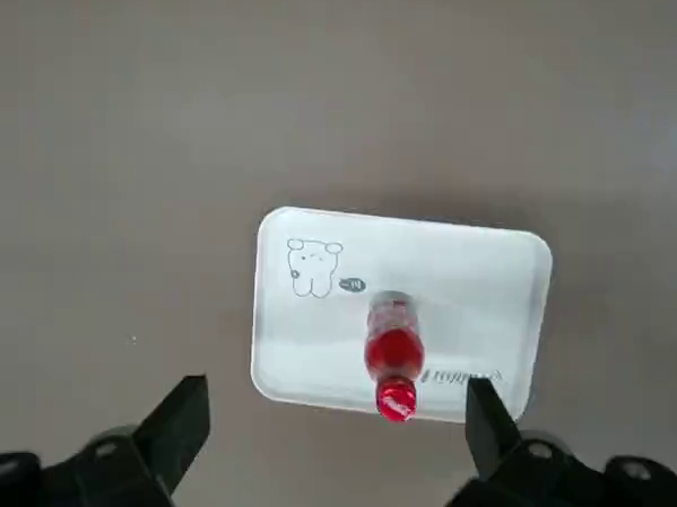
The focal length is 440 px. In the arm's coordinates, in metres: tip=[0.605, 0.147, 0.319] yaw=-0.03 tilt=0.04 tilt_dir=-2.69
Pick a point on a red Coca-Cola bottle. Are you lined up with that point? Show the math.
Red Coca-Cola bottle: at (392, 351)
Spot straight below the gripper: (370, 247)
Gap right in the image ≈ 0.021 m
Gap up in the image ≈ -0.063 m
Image right, in the arm's axes = (cos(yaw), sin(yaw)) = (cos(-0.03), sin(-0.03)) = (1.000, -0.030)
Image up, in the arm's axes = (-sin(yaw), cos(yaw)) = (0.030, 1.000)
Move = gap right * image right + gap up * image up = 0.021 * (1.000, -0.030) + (-0.063) * (0.030, 1.000) = (0.019, -0.064) m
New position = tip + move = (0.605, 0.147) + (0.019, -0.064) = (0.624, 0.083) m
Distance to move = sqrt(0.019^2 + (-0.064)^2) = 0.067 m
Lined up (within 0.02 m)? 0.067 >= 0.02, so no
